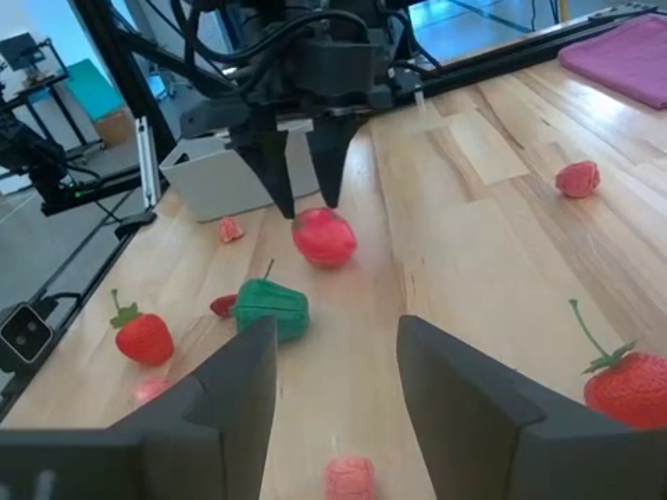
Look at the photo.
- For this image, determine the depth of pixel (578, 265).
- About 310 mm
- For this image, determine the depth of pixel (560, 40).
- About 663 mm
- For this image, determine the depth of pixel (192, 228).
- About 552 mm
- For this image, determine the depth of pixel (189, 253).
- About 494 mm
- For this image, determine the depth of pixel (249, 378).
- About 71 mm
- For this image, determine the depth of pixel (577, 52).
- About 611 mm
